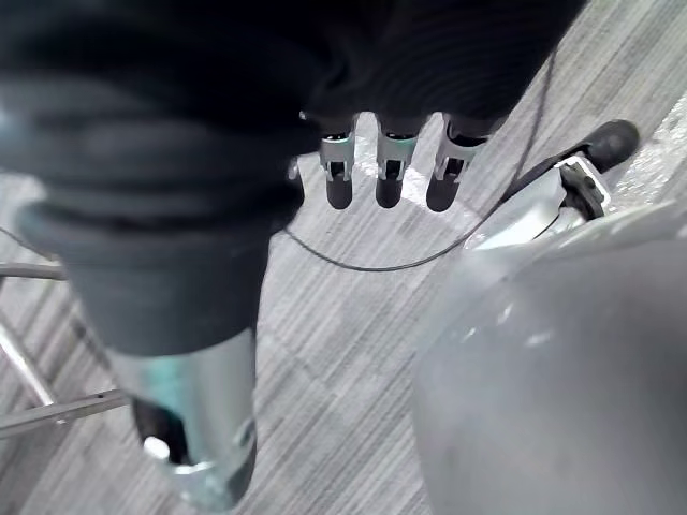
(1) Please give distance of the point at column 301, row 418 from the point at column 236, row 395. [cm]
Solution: 61.6
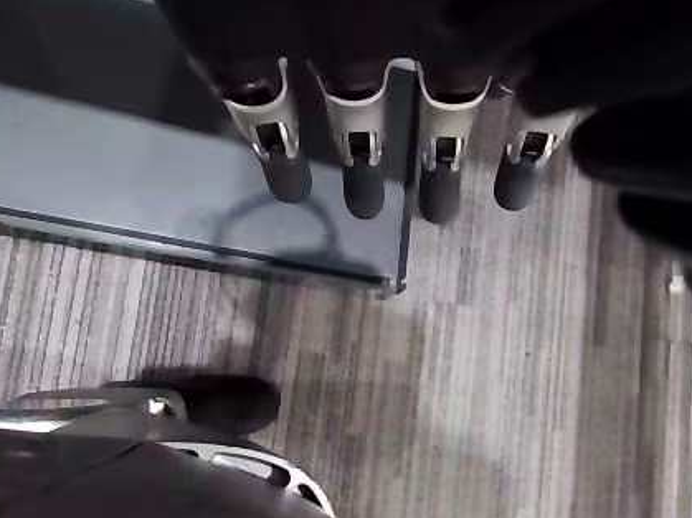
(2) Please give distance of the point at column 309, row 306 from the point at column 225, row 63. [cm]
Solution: 52.6
